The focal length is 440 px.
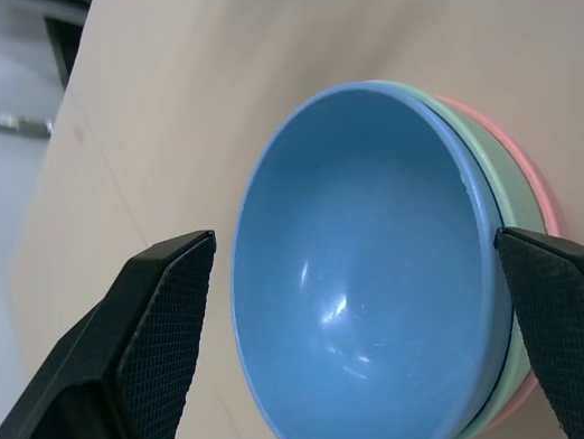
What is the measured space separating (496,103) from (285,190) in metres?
0.11

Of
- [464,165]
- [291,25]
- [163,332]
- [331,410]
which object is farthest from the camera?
[291,25]

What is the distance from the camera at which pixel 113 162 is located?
53.0 cm

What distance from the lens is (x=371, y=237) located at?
8.50 inches

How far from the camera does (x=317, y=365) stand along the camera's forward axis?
0.703 feet

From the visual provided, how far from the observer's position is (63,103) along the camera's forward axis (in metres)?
0.68

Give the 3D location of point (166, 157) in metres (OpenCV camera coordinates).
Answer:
(-0.122, -0.061, 0.434)

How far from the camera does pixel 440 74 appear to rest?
0.23 metres

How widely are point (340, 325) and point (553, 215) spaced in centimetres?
10.9

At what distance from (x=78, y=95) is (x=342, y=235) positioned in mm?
551

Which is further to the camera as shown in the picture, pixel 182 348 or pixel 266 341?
pixel 266 341

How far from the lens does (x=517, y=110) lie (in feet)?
0.65

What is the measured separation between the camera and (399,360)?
199 mm

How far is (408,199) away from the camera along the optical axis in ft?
0.66

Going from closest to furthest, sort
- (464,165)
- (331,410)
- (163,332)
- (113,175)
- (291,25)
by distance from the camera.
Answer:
1. (163,332)
2. (464,165)
3. (331,410)
4. (291,25)
5. (113,175)

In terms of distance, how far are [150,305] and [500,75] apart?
199 millimetres

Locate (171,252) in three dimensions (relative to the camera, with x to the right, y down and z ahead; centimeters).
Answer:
(-2.2, 0.6, 8.2)

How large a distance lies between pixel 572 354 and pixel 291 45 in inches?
11.13

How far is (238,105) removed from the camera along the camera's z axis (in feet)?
1.15

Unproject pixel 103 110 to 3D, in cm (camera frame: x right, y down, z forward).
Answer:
(-23.6, -13.7, 56.2)

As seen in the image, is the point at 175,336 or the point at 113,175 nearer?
the point at 175,336

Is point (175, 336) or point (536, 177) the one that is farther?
point (536, 177)
